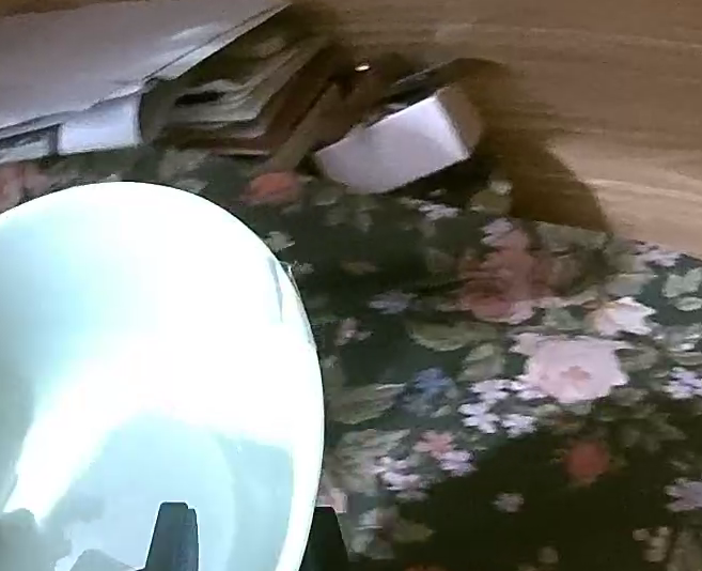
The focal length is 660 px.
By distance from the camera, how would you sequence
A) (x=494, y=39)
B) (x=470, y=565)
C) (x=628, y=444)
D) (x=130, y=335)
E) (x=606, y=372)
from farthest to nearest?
(x=494, y=39)
(x=606, y=372)
(x=628, y=444)
(x=470, y=565)
(x=130, y=335)

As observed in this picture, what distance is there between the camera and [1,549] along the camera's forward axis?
14.5 cm

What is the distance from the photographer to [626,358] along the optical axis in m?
0.296

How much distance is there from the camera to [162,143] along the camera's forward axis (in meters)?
0.289

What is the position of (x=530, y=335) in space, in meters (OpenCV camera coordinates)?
(0.088, 0.022, 0.313)

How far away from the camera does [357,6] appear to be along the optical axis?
339 millimetres

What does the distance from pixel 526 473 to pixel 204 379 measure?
6.20 inches

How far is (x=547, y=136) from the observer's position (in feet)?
1.142

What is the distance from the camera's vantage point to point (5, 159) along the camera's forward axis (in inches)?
10.70

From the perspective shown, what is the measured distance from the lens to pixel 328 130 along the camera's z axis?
30.1cm

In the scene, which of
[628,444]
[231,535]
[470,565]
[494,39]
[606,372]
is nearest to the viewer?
[231,535]

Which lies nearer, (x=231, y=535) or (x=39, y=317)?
(x=231, y=535)

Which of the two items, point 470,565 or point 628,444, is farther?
point 628,444

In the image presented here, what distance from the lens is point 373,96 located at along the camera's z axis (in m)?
0.306

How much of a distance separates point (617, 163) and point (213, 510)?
0.965 ft

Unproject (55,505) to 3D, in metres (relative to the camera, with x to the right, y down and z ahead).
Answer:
(-0.075, 0.056, 0.151)

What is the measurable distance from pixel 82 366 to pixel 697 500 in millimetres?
231

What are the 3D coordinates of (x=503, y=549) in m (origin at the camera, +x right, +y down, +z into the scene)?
(0.060, 0.095, 0.228)

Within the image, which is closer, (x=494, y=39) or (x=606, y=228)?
(x=494, y=39)

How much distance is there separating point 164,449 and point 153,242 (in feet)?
0.163

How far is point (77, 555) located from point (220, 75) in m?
0.227

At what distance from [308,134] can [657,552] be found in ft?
0.794

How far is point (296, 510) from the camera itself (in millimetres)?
98
